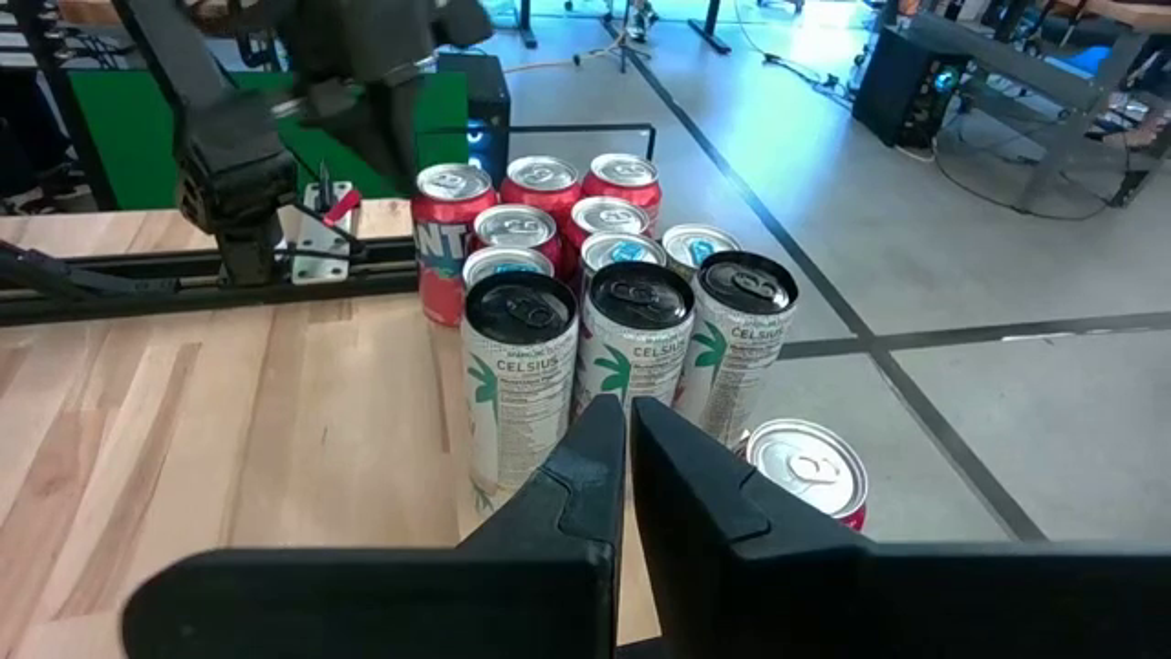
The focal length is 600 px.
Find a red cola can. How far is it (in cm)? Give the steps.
Pixel: (515, 226)
Edge pixels: (474, 220), (561, 244)
Apparent size = sqrt((561 - 474)**2 + (244 - 220)**2) = 90 px
Physical size ~ 6.0 cm
Depth = focal length * physical size / apparent size = 600 * 6.0 / 90 = 40.0 cm
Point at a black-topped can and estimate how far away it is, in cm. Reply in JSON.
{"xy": [641, 299], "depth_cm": 29.9}
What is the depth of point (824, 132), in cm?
321.1
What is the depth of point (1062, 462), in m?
1.581
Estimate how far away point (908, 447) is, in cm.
157.6
